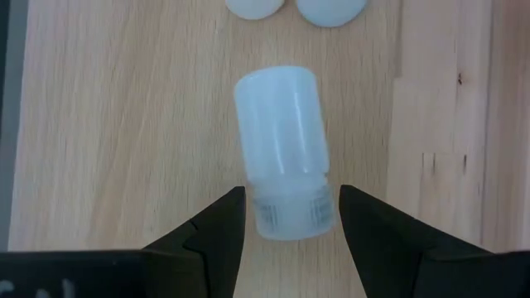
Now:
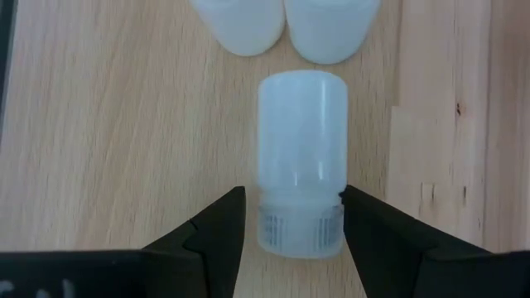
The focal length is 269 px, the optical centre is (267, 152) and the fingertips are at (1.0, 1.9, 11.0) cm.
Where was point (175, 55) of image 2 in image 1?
[185, 18]
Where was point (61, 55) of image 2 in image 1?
[75, 24]
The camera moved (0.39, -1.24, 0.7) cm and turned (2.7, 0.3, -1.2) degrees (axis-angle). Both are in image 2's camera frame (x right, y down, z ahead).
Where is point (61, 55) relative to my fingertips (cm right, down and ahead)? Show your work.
Match in image 1: (75, 24)
Lens distortion: small
With the camera's turn undone = (75, 24) rotated by (-2.7, -0.3, 1.2) degrees = (80, 35)
Parallax in y = 35 - 55 = -20 px
Pixels from centre = 35 - 152 = -117 px
Depth = (focal length * move down - pixels from centre * move ahead) / parallax = (269 * (-1.24) - (-117) * 0.7) / (-20) = (-333.56 - (-81.9)) / (-20) = -251.66 / (-20) = 12.6 cm
Right of the camera ~ -9.8 cm
Down from the camera ~ -4.6 cm
Offset = (right, down, depth) - fingertips = (-9.8, -4.6, 12.6) - (1.0, 1.9, 11.0) = (-10.8, -6.5, 1.6) cm
Would the fingertips close on that exact spot? no
